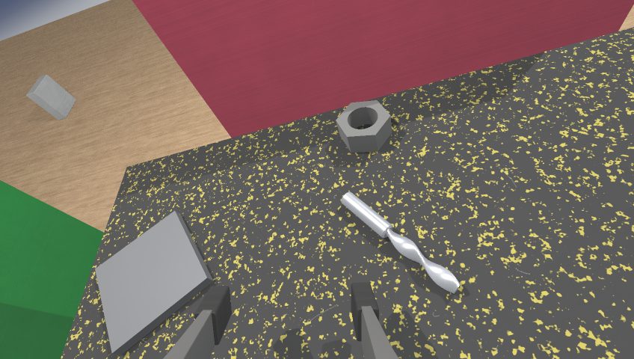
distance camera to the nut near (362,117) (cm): 26.0
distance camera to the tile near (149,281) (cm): 22.2
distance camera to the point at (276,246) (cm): 22.1
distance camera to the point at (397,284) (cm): 18.5
